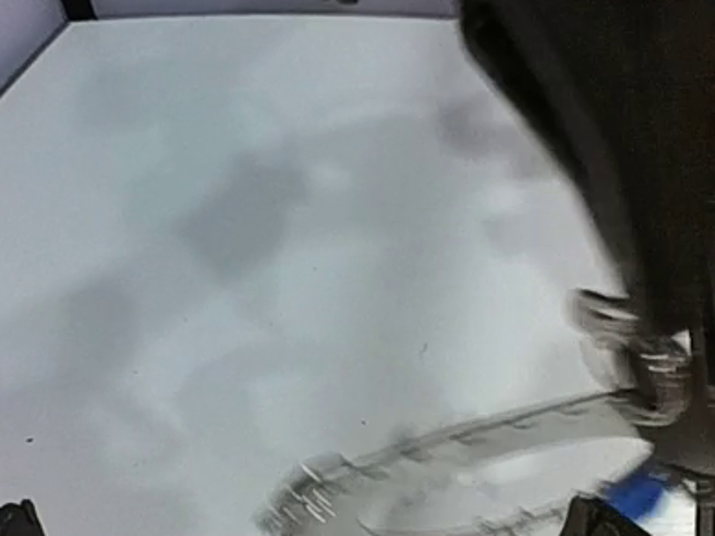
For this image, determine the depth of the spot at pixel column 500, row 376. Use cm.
approximately 38.0 centimetres
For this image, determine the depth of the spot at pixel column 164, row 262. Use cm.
approximately 45.5 centimetres
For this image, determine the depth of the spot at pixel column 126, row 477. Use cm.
approximately 35.0 centimetres
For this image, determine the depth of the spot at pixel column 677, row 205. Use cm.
approximately 8.7 centimetres
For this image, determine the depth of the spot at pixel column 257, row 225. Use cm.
approximately 47.2 centimetres
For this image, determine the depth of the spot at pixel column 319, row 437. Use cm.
approximately 36.3 centimetres
